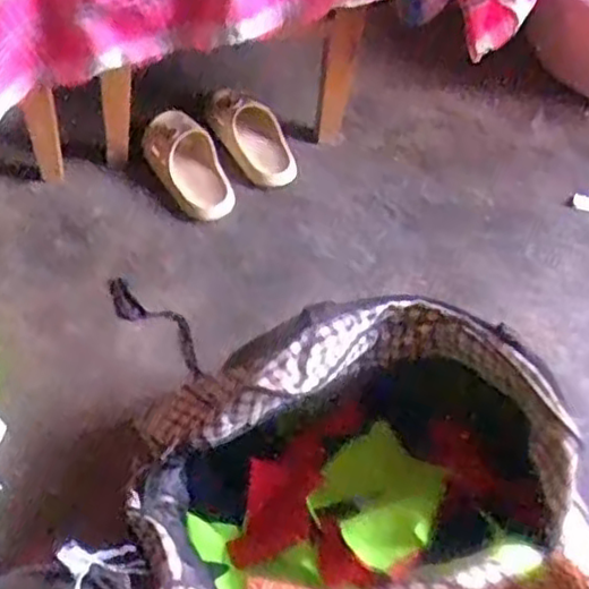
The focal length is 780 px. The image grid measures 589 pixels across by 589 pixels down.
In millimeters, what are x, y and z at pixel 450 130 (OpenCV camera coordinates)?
(247, -261, 1252)

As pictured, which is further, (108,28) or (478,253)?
(478,253)

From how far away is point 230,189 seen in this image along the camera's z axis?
1146 millimetres

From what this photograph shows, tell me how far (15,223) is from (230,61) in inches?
16.32

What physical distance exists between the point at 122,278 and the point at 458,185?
0.524m

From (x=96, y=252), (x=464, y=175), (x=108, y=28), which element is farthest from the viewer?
(x=464, y=175)

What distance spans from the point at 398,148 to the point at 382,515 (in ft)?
2.087

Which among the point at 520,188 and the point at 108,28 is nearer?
the point at 108,28

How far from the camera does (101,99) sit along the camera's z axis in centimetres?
109.9

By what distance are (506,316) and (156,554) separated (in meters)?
0.597

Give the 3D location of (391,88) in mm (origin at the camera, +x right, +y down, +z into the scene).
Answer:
(148, -314, 1190)

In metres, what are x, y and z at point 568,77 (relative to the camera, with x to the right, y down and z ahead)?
(0.424, -0.338, 1.232)

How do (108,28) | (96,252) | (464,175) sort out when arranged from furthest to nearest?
(464,175), (96,252), (108,28)

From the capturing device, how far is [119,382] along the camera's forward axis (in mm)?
978

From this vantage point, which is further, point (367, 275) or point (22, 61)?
point (367, 275)

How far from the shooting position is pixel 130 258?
42.62 inches

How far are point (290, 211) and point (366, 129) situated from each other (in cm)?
20.7

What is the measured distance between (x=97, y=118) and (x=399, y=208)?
0.464 metres

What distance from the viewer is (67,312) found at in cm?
102.6

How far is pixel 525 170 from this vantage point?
124.8 cm

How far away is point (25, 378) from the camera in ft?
3.040

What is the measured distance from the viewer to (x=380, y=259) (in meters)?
1.111

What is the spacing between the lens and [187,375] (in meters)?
0.994
